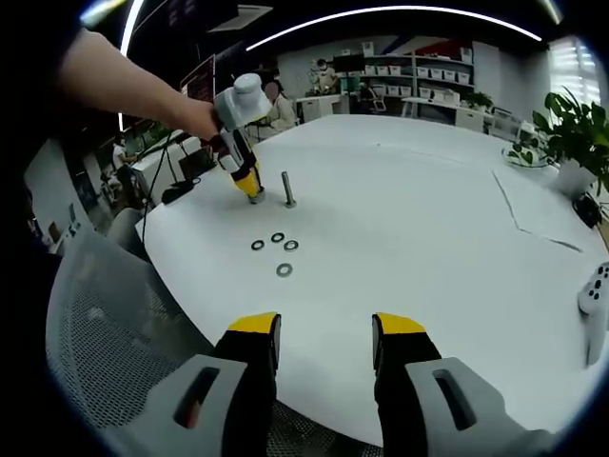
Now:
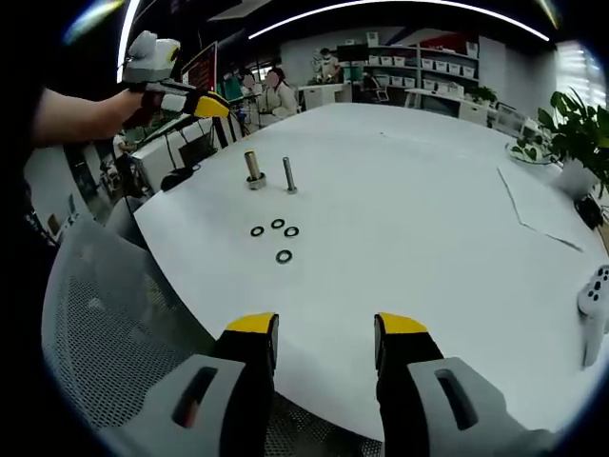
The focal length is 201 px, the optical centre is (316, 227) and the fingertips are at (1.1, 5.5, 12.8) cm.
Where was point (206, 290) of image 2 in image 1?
[208, 303]
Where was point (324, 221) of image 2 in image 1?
[324, 234]
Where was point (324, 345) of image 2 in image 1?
[326, 352]
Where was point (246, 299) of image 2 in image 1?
[248, 307]
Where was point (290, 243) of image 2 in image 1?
[290, 256]
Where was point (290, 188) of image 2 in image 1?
[289, 203]
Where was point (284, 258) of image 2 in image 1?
[285, 272]
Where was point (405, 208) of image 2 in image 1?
[403, 218]
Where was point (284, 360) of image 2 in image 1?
[287, 367]
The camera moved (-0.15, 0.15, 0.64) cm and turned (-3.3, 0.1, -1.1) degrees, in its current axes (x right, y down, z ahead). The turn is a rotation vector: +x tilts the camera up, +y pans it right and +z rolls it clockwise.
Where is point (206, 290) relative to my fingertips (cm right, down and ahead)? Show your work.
In image 1: (208, 303)
Lens distortion: too large to triangulate
Depth ≈ 19.9 cm
Right of the camera ≈ -12.8 cm
Down from the camera ≈ 7.4 cm
Offset = (right, down, depth) - fingertips = (-12.8, 7.4, 19.9) - (1.1, 5.5, 12.8) = (-13.9, 1.9, 7.1) cm
If I closed now, would that point be between the fingertips? no
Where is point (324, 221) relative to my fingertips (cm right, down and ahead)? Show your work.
In image 1: (324, 234)
Lens distortion: small
Corrected for the turn = (324, 234) rotated by (3.3, -0.1, 1.1) degrees = (324, 223)
Disparity in y = 223 - 221 = 2 px, too small to triangulate
Depth ≈ 26.1 cm
Right of the camera = (x - centre x) * depth / focal length = (324 - 316) * 26.1 / 201 = 1.0 cm
Down from the camera = (y - centre y) * depth / focal length = (221 - 227) * 26.1 / 201 = -0.8 cm
Offset = (right, down, depth) - fingertips = (1.0, -0.8, 26.1) - (1.1, 5.5, 12.8) = (-0.1, -6.3, 13.3) cm
If I closed now, would that point be between the fingertips? no
